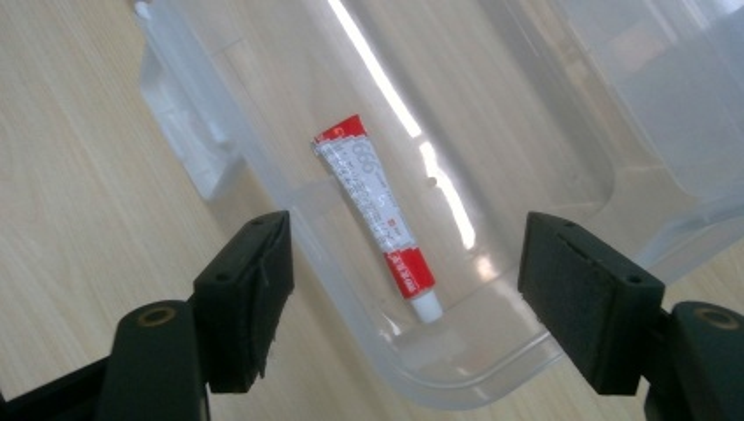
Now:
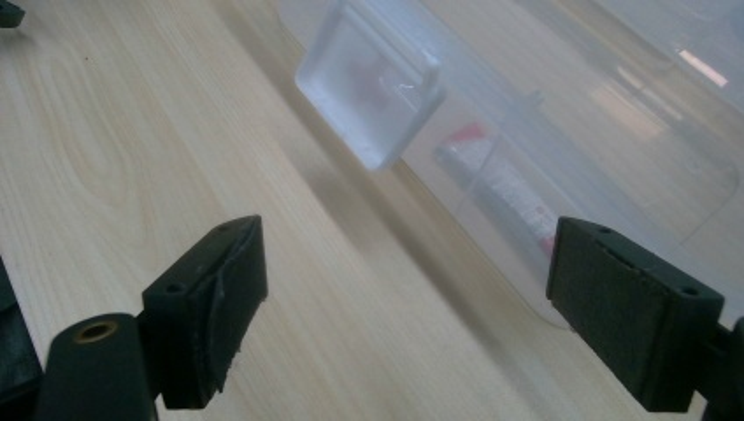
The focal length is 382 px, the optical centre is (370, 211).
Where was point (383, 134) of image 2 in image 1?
[212, 167]
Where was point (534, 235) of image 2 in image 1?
[379, 249]
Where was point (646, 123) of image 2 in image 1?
[543, 125]
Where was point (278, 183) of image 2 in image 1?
[159, 164]
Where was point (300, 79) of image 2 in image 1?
[144, 88]
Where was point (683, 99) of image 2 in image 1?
[594, 97]
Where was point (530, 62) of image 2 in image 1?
[441, 36]
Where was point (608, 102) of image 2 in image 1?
[511, 95]
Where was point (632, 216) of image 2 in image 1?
[493, 226]
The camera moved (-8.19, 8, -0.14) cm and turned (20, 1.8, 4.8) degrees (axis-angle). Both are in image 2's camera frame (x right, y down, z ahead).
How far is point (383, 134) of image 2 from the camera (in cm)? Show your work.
Match in image 1: (212, 167)
Lens distortion: small
Without the rotation = (212, 167) rotated by (-20, -1.8, -4.8) degrees = (196, 317)
Parallax in x = 196 - 383 = -187 px
Pixels from centre = 196 - 370 = -174 px
Depth = (focal length * move right - pixels from centre * move ahead) / parallax = (382 * (-8.19) - (-174) * (-0.14)) / (-187) = (-3128.58 - 24.36) / (-187) = -3152.94 / (-187) = 16.9 cm
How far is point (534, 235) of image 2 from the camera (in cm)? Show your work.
Match in image 1: (379, 249)
Lens distortion: small
Without the rotation = (379, 249) rotated by (-20, -1.8, -4.8) degrees = (377, 394)
Parallax in y = 394 - 235 = 159 px
Pixels from centre = 394 - 211 = 183 px
Depth = (focal length * move down - pixels from centre * move ahead) / parallax = (382 * 8 - 183 * (-0.14)) / 159 = (3056 - (-25.62)) / 159 = 3081.62 / 159 = 19.4 cm
